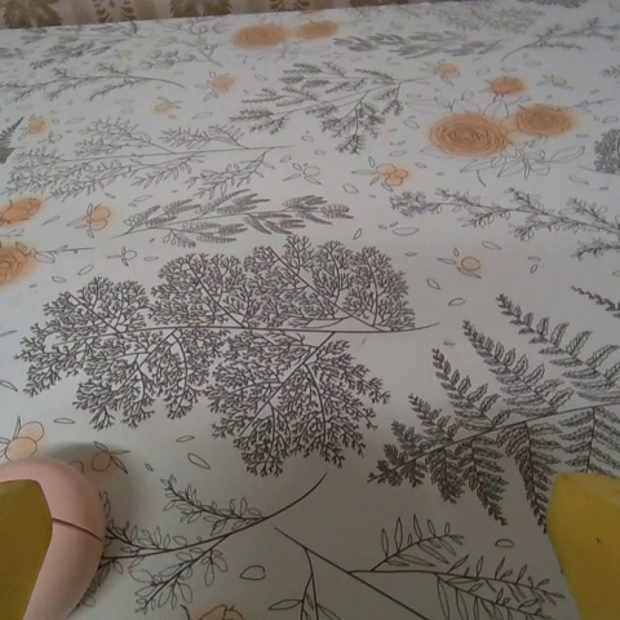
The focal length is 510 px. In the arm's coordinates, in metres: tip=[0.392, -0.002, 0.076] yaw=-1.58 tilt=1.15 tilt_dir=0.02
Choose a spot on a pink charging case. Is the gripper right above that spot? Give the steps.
Pink charging case: pixel (75, 549)
Going straight down, the gripper lands at: (317, 581)
Offset right in the image ~ -0.064 m
Offset up in the image ~ 0.005 m
Image right, in the arm's axes = (cos(yaw), sin(yaw)) = (cos(-1.58), sin(-1.58)) = (-0.009, -1.000)
Image up, in the arm's axes = (-sin(yaw), cos(yaw)) = (1.000, -0.009)
Move = offset right * image right + offset up * image up = -0.064 * (-0.009, -1.000) + 0.005 * (1.000, -0.009) = (0.006, 0.064) m
Target = tip + move = (0.392, -0.002) + (0.006, 0.064) = (0.398, 0.062) m
Distance to move = sqrt(0.006**2 + 0.064**2) = 0.064 m
Lined up (within 0.02 m)? 0.064 >= 0.02, so no
